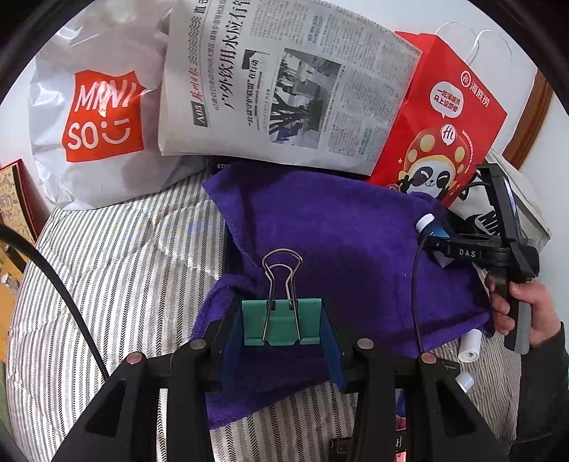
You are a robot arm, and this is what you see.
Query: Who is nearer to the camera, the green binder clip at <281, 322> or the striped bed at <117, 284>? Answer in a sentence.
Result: Checking the green binder clip at <281, 322> against the striped bed at <117, 284>, the one with less depth is the green binder clip.
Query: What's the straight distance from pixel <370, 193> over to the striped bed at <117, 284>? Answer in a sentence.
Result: A straight line from pixel <370, 193> to the striped bed at <117, 284> would be 12.0 in long.
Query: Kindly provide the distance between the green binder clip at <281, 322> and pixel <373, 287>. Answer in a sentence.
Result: The green binder clip at <281, 322> and pixel <373, 287> are 5.0 in apart.
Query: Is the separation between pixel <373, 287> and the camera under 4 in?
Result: nope
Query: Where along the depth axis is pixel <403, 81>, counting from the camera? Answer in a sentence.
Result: The photo places pixel <403, 81> at a depth of 6.7 in.
